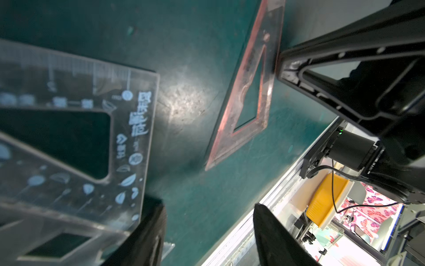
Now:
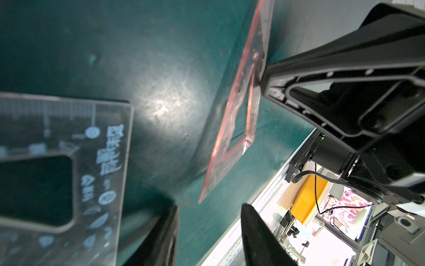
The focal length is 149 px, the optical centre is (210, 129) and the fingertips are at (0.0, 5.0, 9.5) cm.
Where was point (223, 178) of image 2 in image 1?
[231, 155]
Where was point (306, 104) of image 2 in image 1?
[320, 87]
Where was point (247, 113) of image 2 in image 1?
[259, 96]
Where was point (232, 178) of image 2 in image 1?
[244, 164]
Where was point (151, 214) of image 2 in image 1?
[170, 183]
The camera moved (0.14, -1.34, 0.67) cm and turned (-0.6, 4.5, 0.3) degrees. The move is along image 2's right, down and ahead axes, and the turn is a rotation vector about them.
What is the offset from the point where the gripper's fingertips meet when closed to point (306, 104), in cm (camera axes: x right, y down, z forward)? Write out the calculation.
In image 1: (320, 87)
Lens distortion: small, but non-square pixels can throw off triangulation
Depth ≈ 9.5 cm
Right of the camera = (x − centre x) × depth ÷ focal length = (306 − 210) × 9.5 ÷ 149 = 6.1 cm
Down from the camera = (y − centre y) × depth ÷ focal length = (104 − 129) × 9.5 ÷ 149 = -1.6 cm
Offset = (right, down, depth) − fingertips = (6.1, -1.6, 9.5) − (0.0, 5.0, 9.5) = (6.1, -6.6, 0.0) cm
Between the fingers? no
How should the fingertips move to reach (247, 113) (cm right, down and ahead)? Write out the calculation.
In image 1: (259, 96)
Lens distortion: small
With the camera's turn undone = (259, 96) rotated by (0.6, -4.5, -0.3) degrees = (246, 95)
Parallax in y = 95 − 113 = -18 px
Pixels from centre = 95 − 129 = -34 px
Depth = (focal length × move down − pixels from centre × move ahead) ÷ parallax = (149 × (-1.34) − (-34) × 0.67) ÷ (-18) = (-199.66 − (-22.78)) ÷ (-18) = -176.88 ÷ (-18) = 9.8 cm
Right of the camera = (x − centre x) × depth ÷ focal length = (247 − 210) × 9.8 ÷ 149 = 2.4 cm
Down from the camera = (y − centre y) × depth ÷ focal length = (113 − 129) × 9.8 ÷ 149 = -1.1 cm
Offset = (right, down, depth) − fingertips = (2.4, -1.1, 9.8) − (0.0, 5.0, 9.5) = (2.4, -6.1, 0.3) cm
Between the fingers? no
